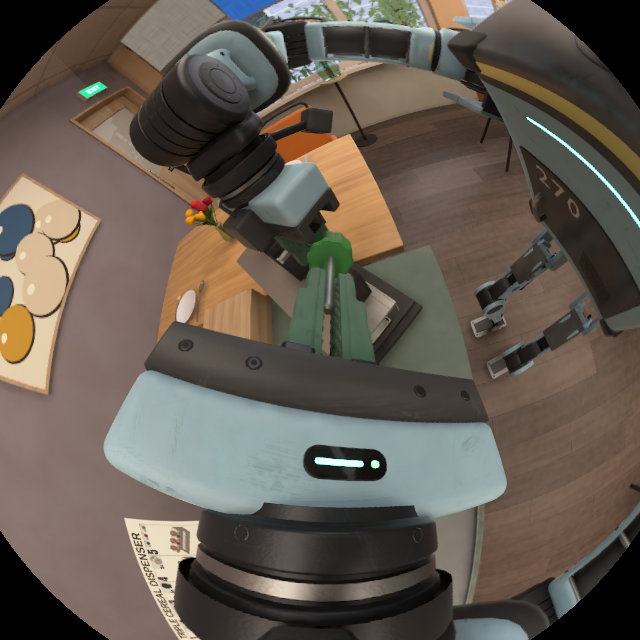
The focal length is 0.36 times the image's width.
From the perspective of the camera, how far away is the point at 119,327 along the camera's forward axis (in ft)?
3.008

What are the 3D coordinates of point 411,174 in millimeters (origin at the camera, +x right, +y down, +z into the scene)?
(719, -1144, 1466)

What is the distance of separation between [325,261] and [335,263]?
0.011 meters

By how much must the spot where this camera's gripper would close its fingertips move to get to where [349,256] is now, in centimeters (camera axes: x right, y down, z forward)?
(1.7, -2.6, 2.4)

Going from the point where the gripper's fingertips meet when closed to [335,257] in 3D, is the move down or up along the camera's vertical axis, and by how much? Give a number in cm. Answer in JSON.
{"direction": "up", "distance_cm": 2.5}

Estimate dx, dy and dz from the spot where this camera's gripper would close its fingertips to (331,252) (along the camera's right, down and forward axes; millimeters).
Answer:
(3, -28, 22)

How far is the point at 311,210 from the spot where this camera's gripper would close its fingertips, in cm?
5.9

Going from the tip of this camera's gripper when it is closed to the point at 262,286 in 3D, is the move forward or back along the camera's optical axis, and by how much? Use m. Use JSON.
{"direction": "forward", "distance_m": 0.315}

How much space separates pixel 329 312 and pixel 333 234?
8.1 centimetres

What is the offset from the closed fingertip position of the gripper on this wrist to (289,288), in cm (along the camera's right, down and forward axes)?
(-6.3, -3.5, 27.7)

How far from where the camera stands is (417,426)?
5.4cm

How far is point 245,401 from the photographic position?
0.050m

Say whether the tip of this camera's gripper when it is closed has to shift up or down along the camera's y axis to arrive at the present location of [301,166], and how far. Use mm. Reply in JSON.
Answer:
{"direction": "up", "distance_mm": 87}

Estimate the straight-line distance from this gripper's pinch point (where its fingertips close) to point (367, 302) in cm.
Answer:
20.6

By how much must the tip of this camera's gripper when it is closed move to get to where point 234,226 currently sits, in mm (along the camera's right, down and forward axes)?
(-73, -50, 13)

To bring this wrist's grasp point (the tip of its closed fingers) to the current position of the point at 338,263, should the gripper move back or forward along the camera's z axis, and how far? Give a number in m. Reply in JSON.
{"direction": "forward", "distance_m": 0.028}

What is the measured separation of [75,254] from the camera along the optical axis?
68.0 cm

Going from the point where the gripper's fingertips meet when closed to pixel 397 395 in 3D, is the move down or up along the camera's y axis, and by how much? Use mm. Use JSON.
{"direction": "down", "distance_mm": 46}

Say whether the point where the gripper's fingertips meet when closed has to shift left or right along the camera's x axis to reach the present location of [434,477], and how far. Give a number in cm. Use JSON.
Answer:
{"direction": "right", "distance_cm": 2.2}

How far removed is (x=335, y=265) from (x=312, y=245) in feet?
0.080
